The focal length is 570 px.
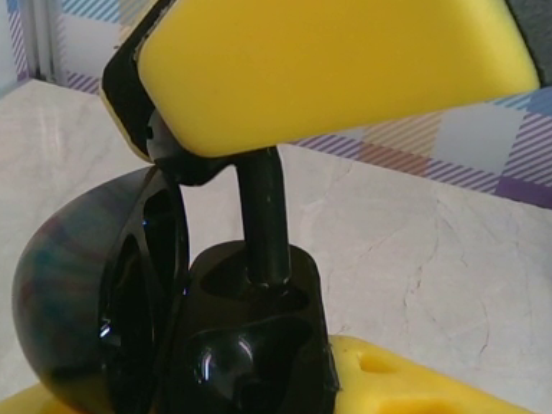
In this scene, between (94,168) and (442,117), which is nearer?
(94,168)

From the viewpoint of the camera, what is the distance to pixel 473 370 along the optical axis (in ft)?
1.452

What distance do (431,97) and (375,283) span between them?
0.459 m

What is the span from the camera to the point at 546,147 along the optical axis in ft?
2.219

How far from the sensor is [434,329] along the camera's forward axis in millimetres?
470

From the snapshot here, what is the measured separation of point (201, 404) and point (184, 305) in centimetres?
1.9

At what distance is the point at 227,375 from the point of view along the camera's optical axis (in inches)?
3.08

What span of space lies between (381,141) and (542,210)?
0.669ft

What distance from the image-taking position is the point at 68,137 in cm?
63.5

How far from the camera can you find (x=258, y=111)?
61mm

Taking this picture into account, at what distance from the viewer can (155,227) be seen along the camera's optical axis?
8.6 centimetres

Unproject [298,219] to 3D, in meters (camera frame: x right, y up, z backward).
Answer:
(0.021, -0.011, -0.567)

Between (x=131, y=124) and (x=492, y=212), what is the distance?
594 mm

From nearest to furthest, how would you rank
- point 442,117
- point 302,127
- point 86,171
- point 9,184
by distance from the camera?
point 302,127, point 9,184, point 86,171, point 442,117

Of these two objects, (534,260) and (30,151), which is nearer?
(534,260)

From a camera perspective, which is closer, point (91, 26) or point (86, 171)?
point (86, 171)

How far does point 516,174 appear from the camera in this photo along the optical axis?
704 millimetres

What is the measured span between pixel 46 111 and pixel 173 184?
651 millimetres

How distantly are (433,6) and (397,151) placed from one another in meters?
0.694

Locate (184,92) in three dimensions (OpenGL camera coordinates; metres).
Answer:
(-0.010, 0.013, -0.062)

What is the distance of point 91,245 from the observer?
75mm

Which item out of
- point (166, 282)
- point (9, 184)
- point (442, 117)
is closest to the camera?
point (166, 282)

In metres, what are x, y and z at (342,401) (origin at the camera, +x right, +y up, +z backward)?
(0.008, -0.025, -0.074)
